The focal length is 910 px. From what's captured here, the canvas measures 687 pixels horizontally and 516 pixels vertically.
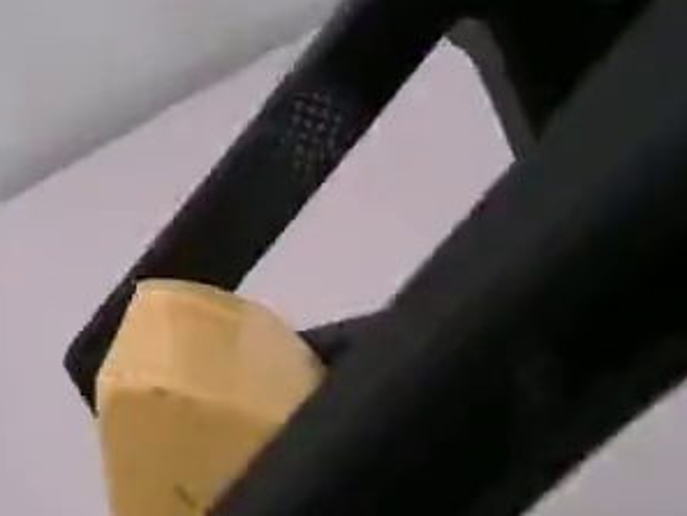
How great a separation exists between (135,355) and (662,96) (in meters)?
0.042

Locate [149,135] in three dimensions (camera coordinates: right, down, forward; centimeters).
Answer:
(-10.2, -6.4, 47.4)

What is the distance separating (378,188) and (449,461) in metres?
0.396

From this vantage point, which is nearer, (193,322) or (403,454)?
(403,454)

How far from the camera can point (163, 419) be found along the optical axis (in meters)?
0.063

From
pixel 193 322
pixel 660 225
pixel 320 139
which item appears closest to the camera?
pixel 660 225

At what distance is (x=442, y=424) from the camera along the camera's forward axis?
1.70 inches

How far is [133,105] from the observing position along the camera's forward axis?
0.495m

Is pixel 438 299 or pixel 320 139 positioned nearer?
pixel 438 299

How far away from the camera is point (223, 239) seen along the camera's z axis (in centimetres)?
9.6

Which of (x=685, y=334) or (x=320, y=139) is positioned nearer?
(x=685, y=334)

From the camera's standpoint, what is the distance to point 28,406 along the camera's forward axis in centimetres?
35.0

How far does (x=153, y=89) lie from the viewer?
50.0 cm

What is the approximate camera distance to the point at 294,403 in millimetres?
69

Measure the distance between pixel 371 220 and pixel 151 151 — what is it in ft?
0.411

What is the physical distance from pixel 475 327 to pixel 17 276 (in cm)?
39.0

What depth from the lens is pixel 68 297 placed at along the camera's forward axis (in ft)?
1.283

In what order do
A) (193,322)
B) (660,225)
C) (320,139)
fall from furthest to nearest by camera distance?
1. (320,139)
2. (193,322)
3. (660,225)

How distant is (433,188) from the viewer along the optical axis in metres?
0.435

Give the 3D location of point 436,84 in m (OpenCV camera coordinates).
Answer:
(0.049, -0.093, 0.496)

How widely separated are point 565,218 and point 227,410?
0.030 m

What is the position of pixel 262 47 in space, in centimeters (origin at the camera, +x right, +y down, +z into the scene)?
(-4.9, -12.5, 54.4)
